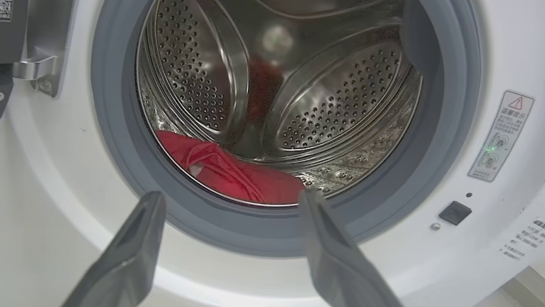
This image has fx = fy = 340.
The spot at (391,268) or the spot at (543,100), which one's closer?
(1) the spot at (543,100)
(2) the spot at (391,268)

1

The spot at (456,57) or the spot at (344,170), which one's closer?
(1) the spot at (344,170)
(2) the spot at (456,57)

2

The spot at (456,127) or the spot at (174,3), which one's closer?
(1) the spot at (174,3)
(2) the spot at (456,127)

2

So how far away from us is the spot at (471,13) in this picture?
(1) 13.2 centimetres
(2) 27.0 centimetres

2

